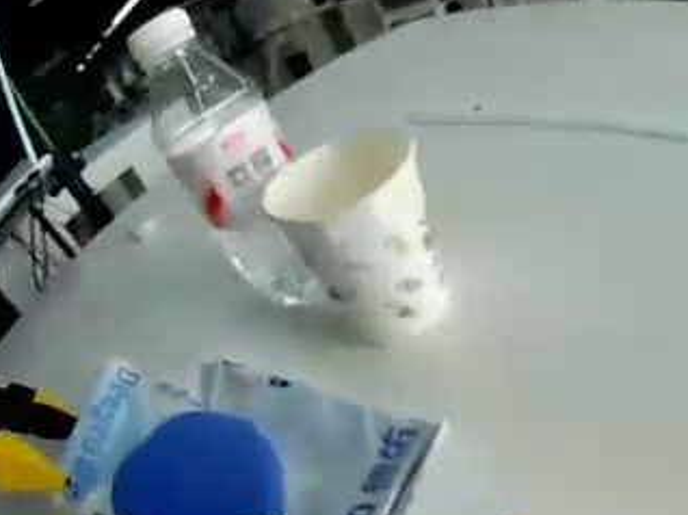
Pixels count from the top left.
1. From this vantage point, how far off is the point at (x=470, y=24)? Answer in millimetres. A rough figure will do. Digits only.
753
2. Would you say the point at (x=165, y=284) sits under 600 mm away from the camera? True or false?
true
3. For the log: distance between the point at (x=148, y=295) and the point at (x=137, y=146)? Answer in millimetres. A rough figure will do. Digits only.
1749
